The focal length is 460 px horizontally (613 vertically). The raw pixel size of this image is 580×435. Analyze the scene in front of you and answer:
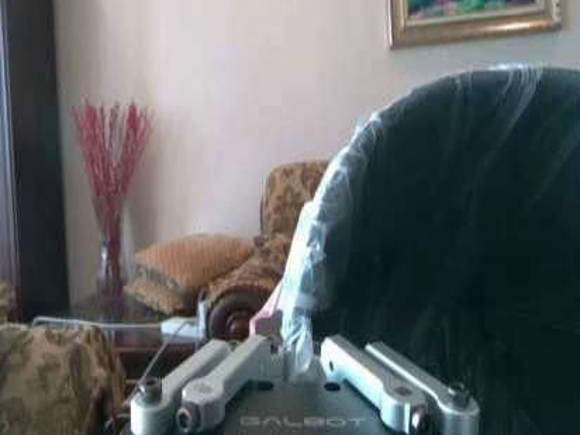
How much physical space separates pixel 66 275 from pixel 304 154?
1.401 metres

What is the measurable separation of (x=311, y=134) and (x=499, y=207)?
214.9cm

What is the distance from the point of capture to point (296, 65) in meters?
2.343

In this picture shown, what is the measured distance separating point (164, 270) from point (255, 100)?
84.7 centimetres

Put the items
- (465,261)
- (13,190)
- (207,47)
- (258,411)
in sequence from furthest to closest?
(207,47)
(13,190)
(465,261)
(258,411)

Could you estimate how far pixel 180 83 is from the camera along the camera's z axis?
239.6 cm

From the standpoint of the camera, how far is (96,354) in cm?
107.4

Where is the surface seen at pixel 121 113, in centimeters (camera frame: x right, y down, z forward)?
(-91.7, -42.7, 242.2)

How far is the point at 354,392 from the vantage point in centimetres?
16.4

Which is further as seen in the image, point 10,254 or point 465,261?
point 10,254

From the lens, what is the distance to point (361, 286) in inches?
8.63

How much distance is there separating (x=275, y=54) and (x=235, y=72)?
219mm

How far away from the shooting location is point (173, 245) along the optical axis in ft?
6.666

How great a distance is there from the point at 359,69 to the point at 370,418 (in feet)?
7.472

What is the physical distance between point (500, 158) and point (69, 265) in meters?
2.645

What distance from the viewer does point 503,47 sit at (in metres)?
2.262

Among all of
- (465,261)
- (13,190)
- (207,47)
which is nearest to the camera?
(465,261)

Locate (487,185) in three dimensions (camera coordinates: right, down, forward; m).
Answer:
(0.093, -0.012, 0.220)

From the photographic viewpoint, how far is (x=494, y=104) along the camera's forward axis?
20.8 cm

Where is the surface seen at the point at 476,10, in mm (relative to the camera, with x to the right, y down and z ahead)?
(914, -767, 2255)

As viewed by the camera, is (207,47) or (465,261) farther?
(207,47)

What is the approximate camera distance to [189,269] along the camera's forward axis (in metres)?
1.882
